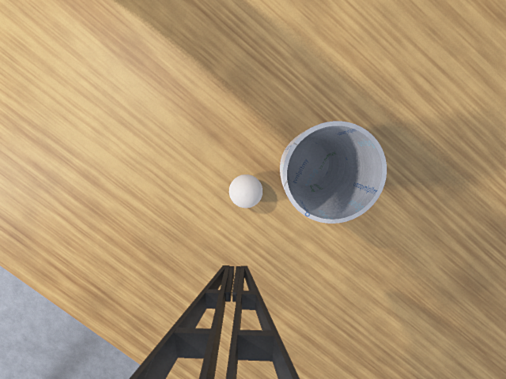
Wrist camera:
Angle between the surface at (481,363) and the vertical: 90 degrees
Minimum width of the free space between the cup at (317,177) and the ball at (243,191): 0.03 m
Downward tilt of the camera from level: 80 degrees
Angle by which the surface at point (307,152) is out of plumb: 90 degrees
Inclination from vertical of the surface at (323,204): 3 degrees
